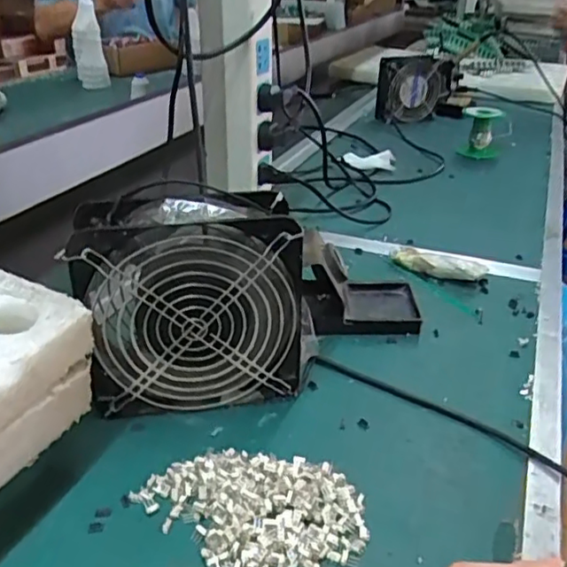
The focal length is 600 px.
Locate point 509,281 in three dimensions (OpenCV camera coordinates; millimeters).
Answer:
(232, -2, 620)

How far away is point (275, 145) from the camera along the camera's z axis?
68.2 centimetres

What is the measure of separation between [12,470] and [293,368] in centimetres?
20.3

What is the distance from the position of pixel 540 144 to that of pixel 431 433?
31.59 inches

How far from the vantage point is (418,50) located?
1.88 metres

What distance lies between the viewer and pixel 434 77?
4.033ft

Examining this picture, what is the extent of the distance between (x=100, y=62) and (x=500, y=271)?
1.24 meters

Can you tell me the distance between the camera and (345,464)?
397 millimetres

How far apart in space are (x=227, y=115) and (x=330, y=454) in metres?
0.39

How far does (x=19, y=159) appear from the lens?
777mm

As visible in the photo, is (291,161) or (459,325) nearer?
(459,325)

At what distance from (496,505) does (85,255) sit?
0.973ft

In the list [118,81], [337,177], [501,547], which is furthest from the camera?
[118,81]

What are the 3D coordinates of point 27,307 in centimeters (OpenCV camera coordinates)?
(-14.7, 1.4, 34.7)

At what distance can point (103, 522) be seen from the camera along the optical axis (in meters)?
0.36

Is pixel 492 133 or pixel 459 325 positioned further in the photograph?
pixel 492 133

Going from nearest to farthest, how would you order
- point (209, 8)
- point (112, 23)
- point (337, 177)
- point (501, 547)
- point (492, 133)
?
point (501, 547) → point (209, 8) → point (337, 177) → point (492, 133) → point (112, 23)

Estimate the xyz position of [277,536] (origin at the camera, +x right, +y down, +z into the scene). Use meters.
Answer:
(-0.003, 0.144, 0.344)

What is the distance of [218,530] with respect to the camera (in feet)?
1.13

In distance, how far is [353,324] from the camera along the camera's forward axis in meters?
0.53

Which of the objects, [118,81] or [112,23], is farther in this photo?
[112,23]

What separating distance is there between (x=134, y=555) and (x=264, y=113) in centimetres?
47.2

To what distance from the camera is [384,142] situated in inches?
41.67
